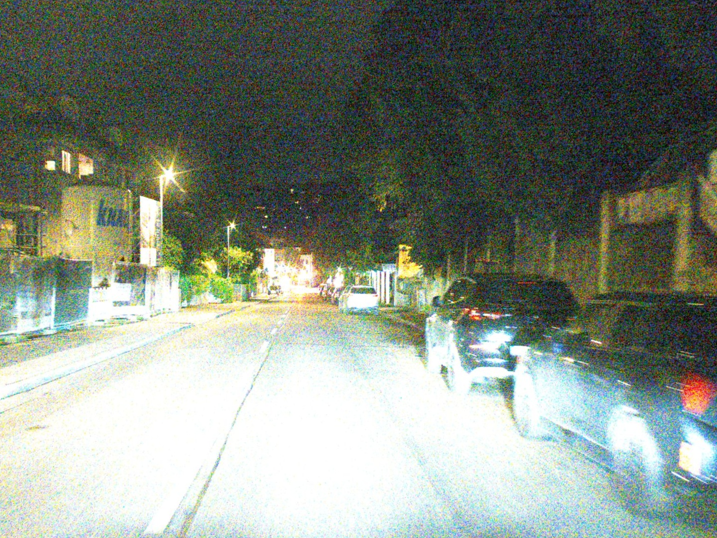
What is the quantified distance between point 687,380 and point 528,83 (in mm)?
12932

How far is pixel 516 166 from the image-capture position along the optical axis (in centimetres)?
2000

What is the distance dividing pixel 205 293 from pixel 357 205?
1877cm

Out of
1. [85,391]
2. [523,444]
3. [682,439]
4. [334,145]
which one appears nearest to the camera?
[682,439]

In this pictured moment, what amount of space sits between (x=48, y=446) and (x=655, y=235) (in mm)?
11871

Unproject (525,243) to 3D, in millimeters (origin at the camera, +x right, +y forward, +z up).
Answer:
(4973, 24068, 716)

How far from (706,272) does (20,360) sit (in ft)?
39.0

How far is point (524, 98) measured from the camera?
17.6m

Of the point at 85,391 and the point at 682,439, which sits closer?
the point at 682,439

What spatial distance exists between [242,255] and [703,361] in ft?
213

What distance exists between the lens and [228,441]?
7429 millimetres

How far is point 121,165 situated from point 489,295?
4595 centimetres

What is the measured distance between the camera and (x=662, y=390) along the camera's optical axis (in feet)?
17.2

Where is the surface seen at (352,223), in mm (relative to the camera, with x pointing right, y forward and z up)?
(-486, 63890, 3495)

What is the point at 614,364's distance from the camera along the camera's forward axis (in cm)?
608

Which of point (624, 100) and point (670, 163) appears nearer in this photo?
point (624, 100)

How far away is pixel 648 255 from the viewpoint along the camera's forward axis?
1558 cm

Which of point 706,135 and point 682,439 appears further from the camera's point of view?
point 706,135

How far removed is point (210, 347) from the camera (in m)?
18.6

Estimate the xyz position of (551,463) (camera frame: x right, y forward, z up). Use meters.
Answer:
(1.63, 6.84, -1.56)

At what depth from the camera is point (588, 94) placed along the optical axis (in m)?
15.9

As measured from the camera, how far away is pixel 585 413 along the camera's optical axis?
21.3 feet

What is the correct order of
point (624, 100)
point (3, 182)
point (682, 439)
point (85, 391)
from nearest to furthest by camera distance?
point (682, 439)
point (85, 391)
point (624, 100)
point (3, 182)
